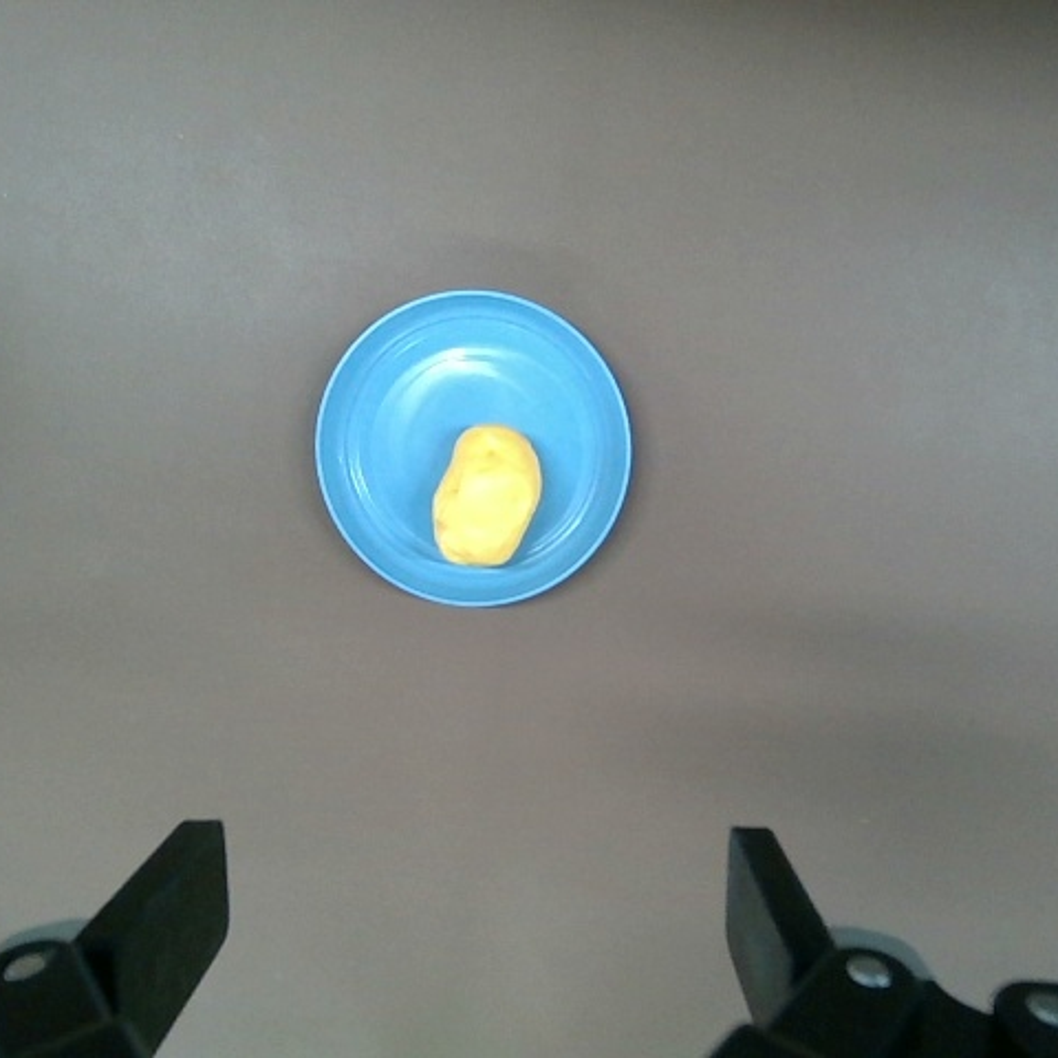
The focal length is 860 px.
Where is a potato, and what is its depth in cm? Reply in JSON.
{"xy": [488, 497], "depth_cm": 51.2}
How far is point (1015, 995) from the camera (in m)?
0.10
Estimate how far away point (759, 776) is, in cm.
58.6
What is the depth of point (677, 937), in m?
0.61
